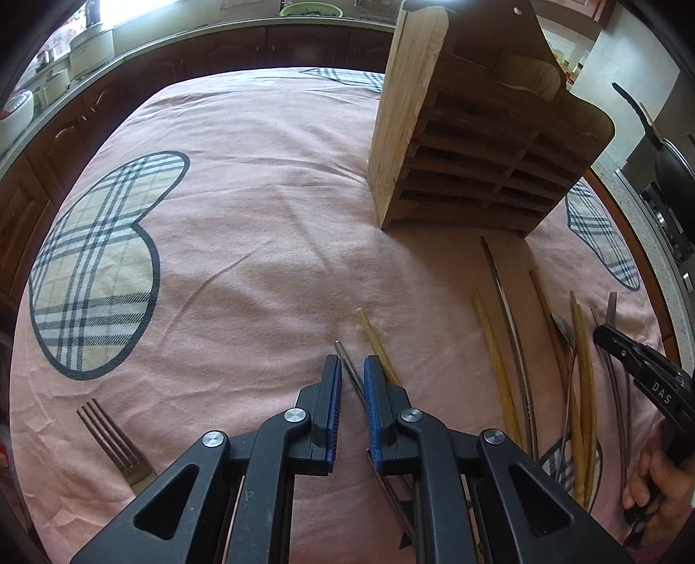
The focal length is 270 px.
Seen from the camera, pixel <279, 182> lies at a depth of 0.172m.
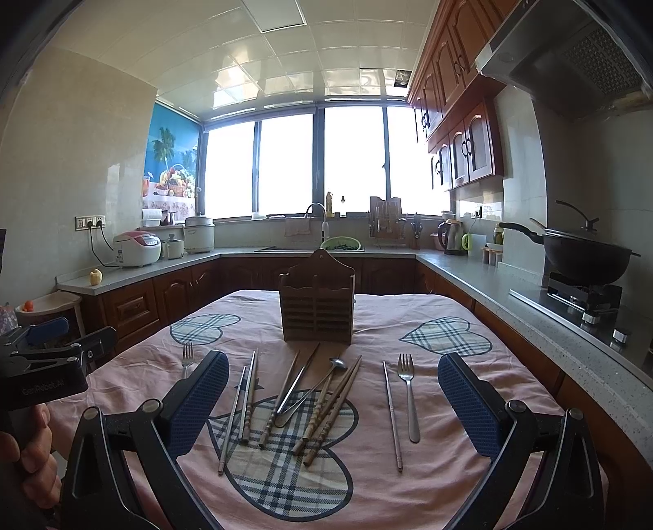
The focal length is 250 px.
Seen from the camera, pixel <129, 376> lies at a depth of 0.316m.
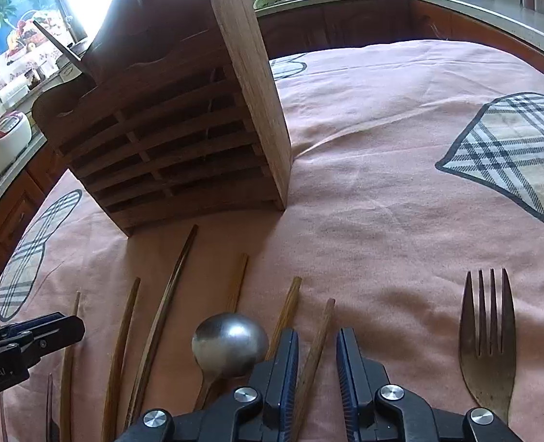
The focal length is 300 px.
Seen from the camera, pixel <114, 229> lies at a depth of 0.243m.
